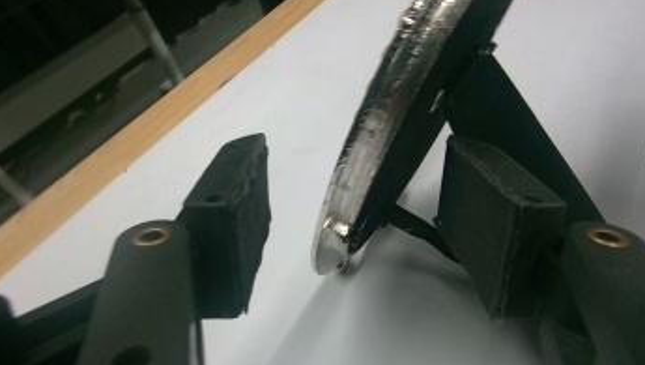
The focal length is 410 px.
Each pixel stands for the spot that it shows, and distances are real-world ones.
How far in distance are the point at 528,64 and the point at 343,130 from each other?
14.9 centimetres

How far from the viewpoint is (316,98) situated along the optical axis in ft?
1.13

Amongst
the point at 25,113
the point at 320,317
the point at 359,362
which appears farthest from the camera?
the point at 25,113

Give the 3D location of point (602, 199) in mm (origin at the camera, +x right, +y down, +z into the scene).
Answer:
(147, 9, 209)

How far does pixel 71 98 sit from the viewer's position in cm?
157.3

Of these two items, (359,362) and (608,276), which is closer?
(608,276)

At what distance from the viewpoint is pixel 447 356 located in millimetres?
175

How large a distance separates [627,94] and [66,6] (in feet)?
6.23

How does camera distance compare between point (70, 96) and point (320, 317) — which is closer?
point (320, 317)

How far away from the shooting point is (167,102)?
0.45 m

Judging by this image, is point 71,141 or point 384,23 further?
point 71,141

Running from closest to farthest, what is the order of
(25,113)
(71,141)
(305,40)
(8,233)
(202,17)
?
1. (8,233)
2. (305,40)
3. (25,113)
4. (71,141)
5. (202,17)

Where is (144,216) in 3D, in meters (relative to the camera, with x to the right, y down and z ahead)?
(-0.127, 0.024, 0.292)

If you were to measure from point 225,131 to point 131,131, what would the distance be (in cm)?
13.7

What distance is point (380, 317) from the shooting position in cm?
19.6

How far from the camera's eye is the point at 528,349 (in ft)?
0.55

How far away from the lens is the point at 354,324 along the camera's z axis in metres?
0.20

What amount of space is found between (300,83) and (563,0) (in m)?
0.25

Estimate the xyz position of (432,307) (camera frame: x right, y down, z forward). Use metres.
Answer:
(0.053, 0.060, 0.192)

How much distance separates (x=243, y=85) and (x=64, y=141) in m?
1.84

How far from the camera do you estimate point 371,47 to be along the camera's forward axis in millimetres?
382

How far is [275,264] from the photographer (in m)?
0.23

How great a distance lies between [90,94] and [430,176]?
2094 mm
